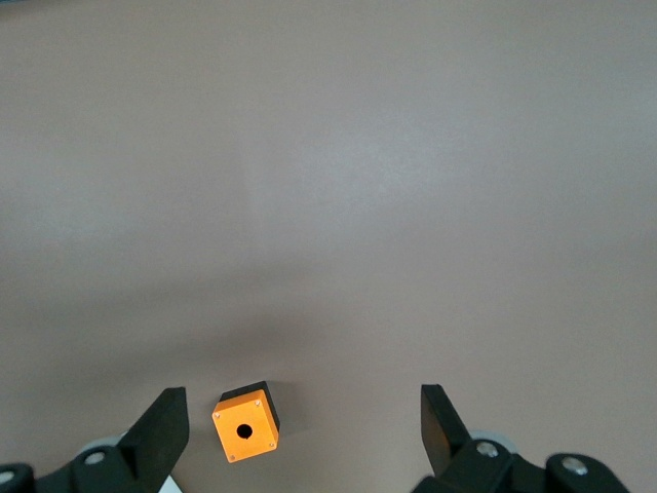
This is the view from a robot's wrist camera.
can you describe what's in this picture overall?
a small orange and black block with a dark round spot on its face sits on a plain greyish surface. two black gripper fingers come in from the bottom edge, one on each side of it. the rest of the surface is pretty much empty.
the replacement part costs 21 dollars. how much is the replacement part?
it costs 21 dollars.
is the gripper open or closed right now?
it's open
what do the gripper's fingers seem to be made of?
plastic, with metal screws
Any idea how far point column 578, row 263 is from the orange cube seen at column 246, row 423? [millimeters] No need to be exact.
546
